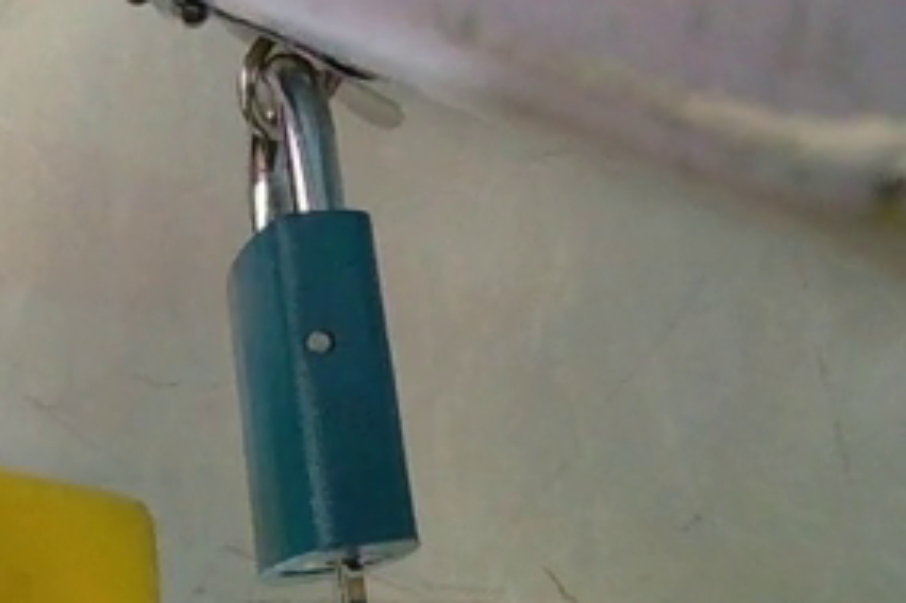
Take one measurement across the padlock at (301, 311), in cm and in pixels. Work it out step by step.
Actual size ≈ 1.1 cm
Edges: (235, 319), (381, 303)
Size in pixels = √((381 − 235)² + (319 − 303)²) = 147 px
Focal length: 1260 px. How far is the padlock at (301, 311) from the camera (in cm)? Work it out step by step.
Distance = focal length × actual size ÷ size in pixels = 1260 × 1.1 ÷ 147 = 9.4 cm
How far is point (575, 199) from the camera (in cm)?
14.7
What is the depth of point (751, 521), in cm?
11.9
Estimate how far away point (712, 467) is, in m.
0.124
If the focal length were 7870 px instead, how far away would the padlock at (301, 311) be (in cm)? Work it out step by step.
Distance = focal length × actual size ÷ size in pixels = 7870 × 1.1 ÷ 147 = 58.9 cm
